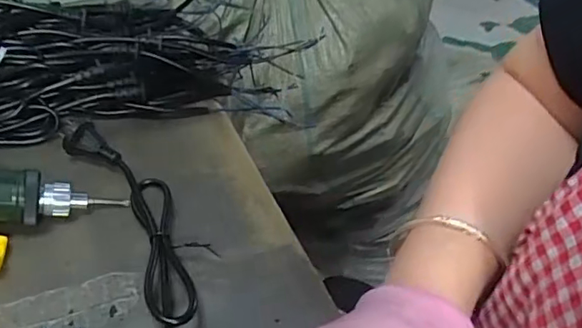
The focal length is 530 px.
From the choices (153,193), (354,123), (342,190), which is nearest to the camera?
(153,193)

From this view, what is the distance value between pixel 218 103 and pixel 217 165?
7.9 cm

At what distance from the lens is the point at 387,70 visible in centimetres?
67.5

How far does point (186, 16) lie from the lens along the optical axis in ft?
2.002

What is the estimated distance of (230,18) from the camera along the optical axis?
25.63 inches

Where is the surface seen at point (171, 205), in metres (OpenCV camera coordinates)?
(-0.098, 0.033, 0.415)

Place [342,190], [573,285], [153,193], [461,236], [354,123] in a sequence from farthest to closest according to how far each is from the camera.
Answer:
1. [342,190]
2. [354,123]
3. [153,193]
4. [461,236]
5. [573,285]

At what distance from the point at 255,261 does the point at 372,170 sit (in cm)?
42.9

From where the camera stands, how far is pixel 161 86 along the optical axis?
49.5cm

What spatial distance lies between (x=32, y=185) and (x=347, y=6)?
16.79 inches

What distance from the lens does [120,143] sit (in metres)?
0.456

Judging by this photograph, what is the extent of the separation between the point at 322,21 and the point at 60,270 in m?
0.423

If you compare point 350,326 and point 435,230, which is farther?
point 435,230

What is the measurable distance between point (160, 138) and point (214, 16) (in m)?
0.234

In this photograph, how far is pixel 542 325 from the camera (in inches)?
9.80

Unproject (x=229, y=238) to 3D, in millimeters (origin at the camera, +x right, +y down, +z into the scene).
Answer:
(-49, 57, 407)

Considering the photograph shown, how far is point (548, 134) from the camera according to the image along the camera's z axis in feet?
1.130

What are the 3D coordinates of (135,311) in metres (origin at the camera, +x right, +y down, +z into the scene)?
(-0.107, 0.101, 0.347)

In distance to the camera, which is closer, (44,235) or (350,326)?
(350,326)

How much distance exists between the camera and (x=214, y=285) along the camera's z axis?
1.216 feet

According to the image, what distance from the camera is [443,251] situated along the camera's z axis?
0.298 metres

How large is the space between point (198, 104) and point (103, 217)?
0.150 m
